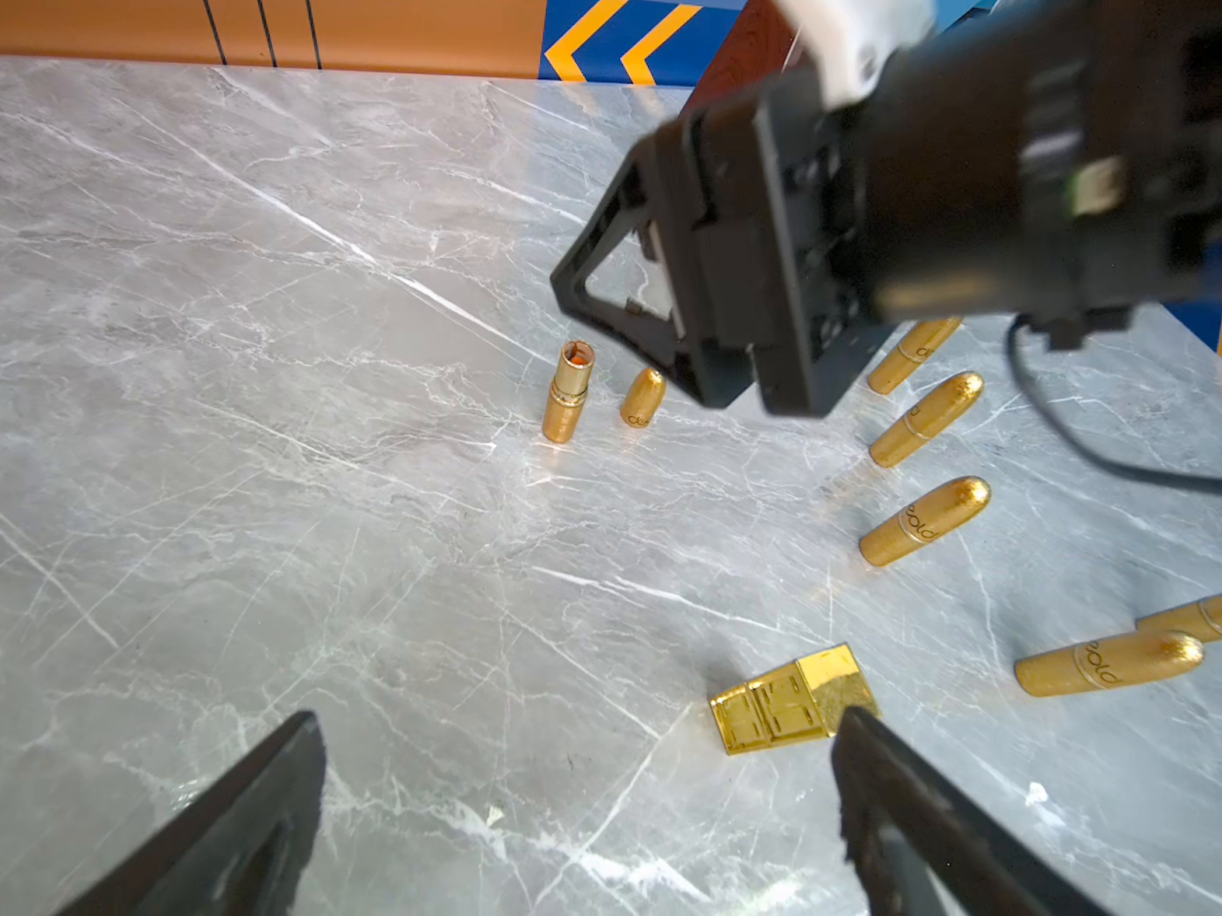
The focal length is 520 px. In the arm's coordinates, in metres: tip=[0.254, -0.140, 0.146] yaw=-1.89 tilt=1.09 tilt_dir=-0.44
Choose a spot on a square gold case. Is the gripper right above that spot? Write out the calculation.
Square gold case: at (789, 703)
Where the gripper would land: (507, 784)
Error right in the image ≈ 0.089 m
Error up in the image ≈ 0.020 m
Image right, in the arm's axes = (cos(yaw), sin(yaw)) = (cos(-1.89), sin(-1.89)) = (-0.314, -0.949)
Image up, in the arm's axes = (-sin(yaw), cos(yaw)) = (0.949, -0.314)
Move = error right · image right + error up · image up = 0.089 · (-0.314, -0.949) + 0.020 · (0.949, -0.314) = (-0.009, -0.091) m
Target = tip + move = (0.254, -0.140) + (-0.009, -0.091) = (0.245, -0.231) m
Distance to move = √((-0.009)² + (-0.091)²) = 0.091 m
Lined up (within 0.02 m)? 0.091 ≥ 0.02, so no
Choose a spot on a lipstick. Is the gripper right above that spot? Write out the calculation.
Lipstick: at (568, 392)
Where the gripper would land: (507, 784)
Error right in the image ≈ 0.012 m
Error up in the image ≈ 0.149 m
Image right, in the arm's axes = (cos(yaw), sin(yaw)) = (cos(-1.89), sin(-1.89)) = (-0.314, -0.949)
Image up, in the arm's axes = (-sin(yaw), cos(yaw)) = (0.949, -0.314)
Move = error right · image right + error up · image up = 0.012 · (-0.314, -0.949) + 0.149 · (0.949, -0.314) = (0.138, -0.058) m
Target = tip + move = (0.254, -0.140) + (0.138, -0.058) = (0.392, -0.198) m
Distance to move = √(0.138² + (-0.058)²) = 0.150 m
Lined up (within 0.02 m)? 0.150 ≥ 0.02, so no
